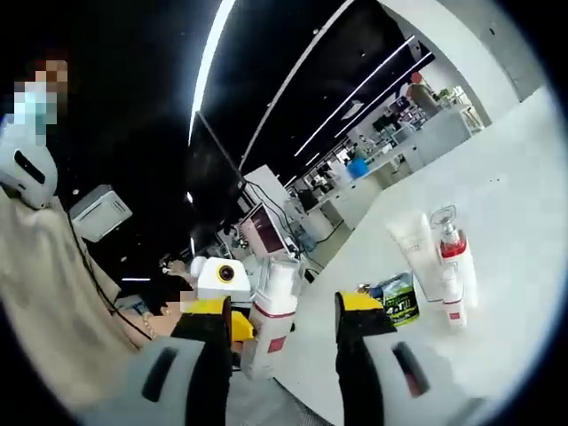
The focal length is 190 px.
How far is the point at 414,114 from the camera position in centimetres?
317.7

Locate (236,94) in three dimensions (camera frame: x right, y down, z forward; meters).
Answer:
(-0.676, -1.723, 2.283)

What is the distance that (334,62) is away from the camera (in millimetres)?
2526

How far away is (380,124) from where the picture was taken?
4109 millimetres

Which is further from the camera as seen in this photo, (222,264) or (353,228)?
(353,228)

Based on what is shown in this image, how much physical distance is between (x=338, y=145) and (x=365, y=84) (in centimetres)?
204.4

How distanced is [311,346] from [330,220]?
367.8 cm

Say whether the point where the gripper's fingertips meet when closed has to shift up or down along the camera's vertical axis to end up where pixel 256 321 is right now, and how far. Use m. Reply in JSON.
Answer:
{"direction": "down", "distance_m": 0.026}

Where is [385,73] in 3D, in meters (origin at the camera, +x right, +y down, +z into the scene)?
(2.756, -3.729, 3.385)

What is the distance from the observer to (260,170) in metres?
4.954

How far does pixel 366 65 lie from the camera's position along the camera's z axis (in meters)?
2.854

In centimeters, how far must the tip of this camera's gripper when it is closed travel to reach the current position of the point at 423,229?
17.2

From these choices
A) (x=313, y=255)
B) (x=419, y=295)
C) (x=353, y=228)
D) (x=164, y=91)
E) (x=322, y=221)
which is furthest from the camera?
(x=322, y=221)

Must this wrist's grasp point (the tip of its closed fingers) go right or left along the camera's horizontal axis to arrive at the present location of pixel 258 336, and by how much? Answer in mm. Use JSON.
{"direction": "left", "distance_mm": 29}

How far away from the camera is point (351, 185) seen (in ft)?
8.922

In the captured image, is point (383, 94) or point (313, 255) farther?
point (383, 94)

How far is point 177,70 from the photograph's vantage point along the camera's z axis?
1.252 metres

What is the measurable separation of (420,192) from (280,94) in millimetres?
2829

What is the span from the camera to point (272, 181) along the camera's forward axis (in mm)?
4857

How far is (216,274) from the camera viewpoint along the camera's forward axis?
9.11 inches

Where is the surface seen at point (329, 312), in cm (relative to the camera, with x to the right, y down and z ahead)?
(12.4, 26.5, 43.0)

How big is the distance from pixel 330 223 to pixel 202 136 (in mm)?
3568

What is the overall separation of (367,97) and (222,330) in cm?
582.6

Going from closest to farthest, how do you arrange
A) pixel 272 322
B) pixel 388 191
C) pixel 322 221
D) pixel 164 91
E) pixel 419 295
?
pixel 272 322 < pixel 419 295 < pixel 388 191 < pixel 164 91 < pixel 322 221

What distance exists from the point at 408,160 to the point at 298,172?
12.859 ft

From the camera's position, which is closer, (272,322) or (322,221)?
(272,322)

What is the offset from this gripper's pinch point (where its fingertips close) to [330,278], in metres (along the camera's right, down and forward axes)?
(0.158, 0.178, 0.489)
